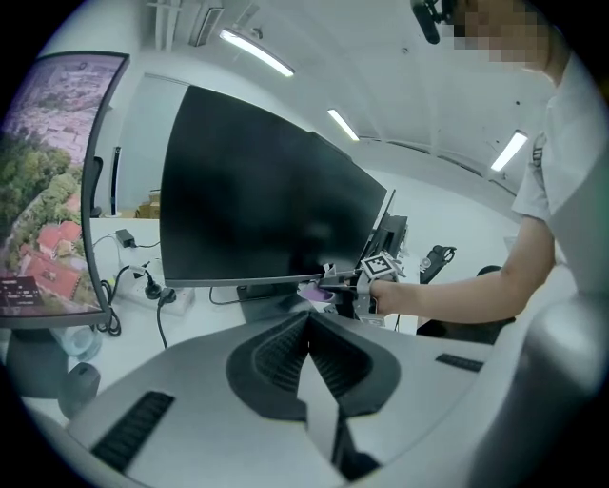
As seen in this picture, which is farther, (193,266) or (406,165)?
(406,165)

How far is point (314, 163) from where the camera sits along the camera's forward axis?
0.259 metres

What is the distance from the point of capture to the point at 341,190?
32.4 centimetres

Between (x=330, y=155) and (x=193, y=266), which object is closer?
(x=193, y=266)

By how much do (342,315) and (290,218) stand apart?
0.885 feet

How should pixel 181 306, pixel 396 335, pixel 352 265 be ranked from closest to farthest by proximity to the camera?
pixel 396 335, pixel 181 306, pixel 352 265

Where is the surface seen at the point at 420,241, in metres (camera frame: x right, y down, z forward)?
(2.794, -0.005, 3.027)

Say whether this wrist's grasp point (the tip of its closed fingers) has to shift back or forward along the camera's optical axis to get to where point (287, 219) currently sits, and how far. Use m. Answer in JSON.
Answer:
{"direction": "forward", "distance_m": 0.169}

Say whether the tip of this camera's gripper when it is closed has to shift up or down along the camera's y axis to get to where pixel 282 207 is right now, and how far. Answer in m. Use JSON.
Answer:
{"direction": "up", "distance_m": 0.118}

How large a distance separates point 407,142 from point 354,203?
445.3 cm

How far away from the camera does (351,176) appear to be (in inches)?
12.78

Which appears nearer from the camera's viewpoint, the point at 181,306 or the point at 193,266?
the point at 193,266

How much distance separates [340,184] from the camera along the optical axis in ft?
1.032

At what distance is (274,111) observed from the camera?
222.2 cm

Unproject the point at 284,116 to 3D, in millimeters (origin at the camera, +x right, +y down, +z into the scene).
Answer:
(-454, -2581, 2401)

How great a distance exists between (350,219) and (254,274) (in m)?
0.283

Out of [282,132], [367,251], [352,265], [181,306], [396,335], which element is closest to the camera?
[396,335]

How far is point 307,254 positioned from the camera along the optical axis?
352 mm

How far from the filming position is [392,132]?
9.550 ft

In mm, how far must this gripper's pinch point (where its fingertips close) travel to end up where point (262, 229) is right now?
189

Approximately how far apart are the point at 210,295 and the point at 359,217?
0.477 metres

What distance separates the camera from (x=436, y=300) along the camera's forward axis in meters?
0.208

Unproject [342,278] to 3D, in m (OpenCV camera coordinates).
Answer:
(0.088, 0.092, 0.348)

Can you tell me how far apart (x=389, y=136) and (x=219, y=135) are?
4.797 m

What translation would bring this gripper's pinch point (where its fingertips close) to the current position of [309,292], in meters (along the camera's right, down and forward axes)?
(-0.001, 0.080, 0.259)

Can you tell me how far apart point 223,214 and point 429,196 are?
432.3 centimetres

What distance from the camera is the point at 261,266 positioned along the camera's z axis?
0.950 ft
